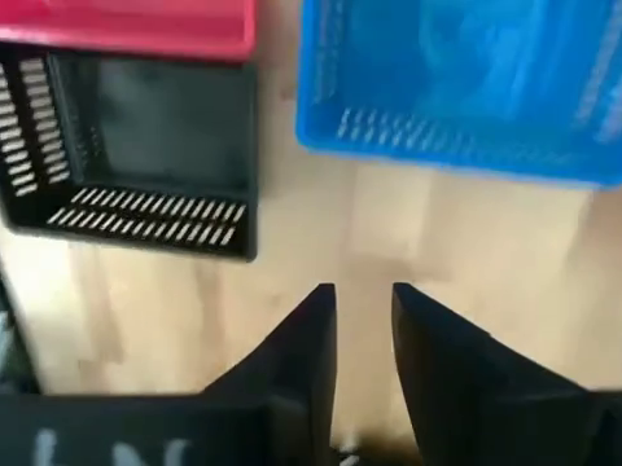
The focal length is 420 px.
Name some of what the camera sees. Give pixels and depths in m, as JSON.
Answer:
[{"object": "black basket", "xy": [122, 143], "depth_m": 0.279}, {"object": "blue basket", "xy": [499, 89], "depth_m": 0.220}]

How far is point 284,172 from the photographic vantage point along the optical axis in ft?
0.878

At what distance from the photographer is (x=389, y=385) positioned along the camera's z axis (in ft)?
1.090

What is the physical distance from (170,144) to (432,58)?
16.7 centimetres

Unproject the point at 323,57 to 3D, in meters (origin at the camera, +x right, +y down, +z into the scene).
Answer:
(0.006, -0.085, 0.202)

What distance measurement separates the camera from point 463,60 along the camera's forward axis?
0.217 meters

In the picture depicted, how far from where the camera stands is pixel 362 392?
0.339 meters

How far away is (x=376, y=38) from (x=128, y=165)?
0.179m

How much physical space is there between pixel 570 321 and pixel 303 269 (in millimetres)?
188

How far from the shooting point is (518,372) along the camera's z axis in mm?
61

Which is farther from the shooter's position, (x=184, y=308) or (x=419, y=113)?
(x=184, y=308)

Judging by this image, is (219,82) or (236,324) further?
(236,324)

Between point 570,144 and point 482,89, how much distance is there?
5.3cm

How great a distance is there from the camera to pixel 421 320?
0.083m

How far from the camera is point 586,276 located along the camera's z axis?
0.861 feet

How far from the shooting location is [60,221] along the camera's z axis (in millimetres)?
253

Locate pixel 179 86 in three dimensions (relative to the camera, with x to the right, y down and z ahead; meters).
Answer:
(-0.079, -0.088, 0.255)

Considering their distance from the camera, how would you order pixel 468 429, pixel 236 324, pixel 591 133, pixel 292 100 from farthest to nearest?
pixel 236 324 > pixel 292 100 > pixel 591 133 > pixel 468 429
